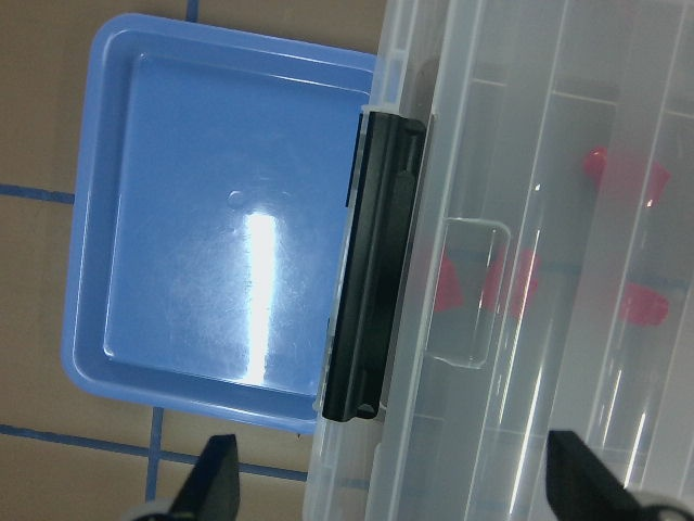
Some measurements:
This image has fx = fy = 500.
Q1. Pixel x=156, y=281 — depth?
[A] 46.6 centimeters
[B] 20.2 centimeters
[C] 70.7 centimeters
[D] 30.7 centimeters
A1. A

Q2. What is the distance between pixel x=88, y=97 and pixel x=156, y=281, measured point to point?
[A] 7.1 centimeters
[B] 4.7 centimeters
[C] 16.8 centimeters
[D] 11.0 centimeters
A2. C

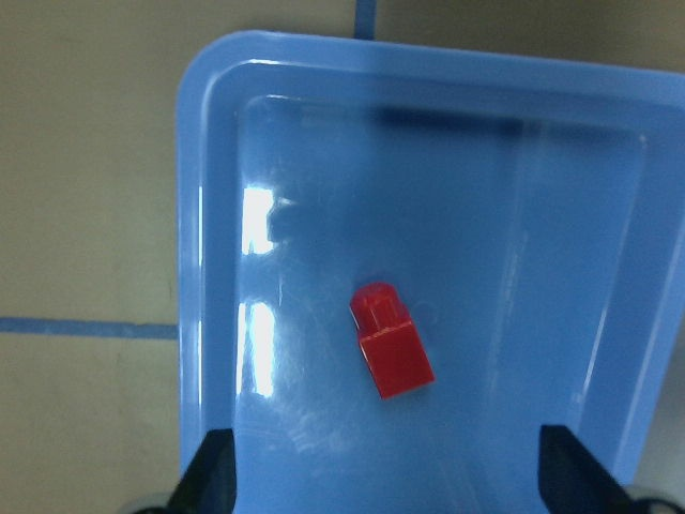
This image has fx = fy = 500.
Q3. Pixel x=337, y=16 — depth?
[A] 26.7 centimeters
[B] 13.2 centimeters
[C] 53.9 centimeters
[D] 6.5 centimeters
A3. A

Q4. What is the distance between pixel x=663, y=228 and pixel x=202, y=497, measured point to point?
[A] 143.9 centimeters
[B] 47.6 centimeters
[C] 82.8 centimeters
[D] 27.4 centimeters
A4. D

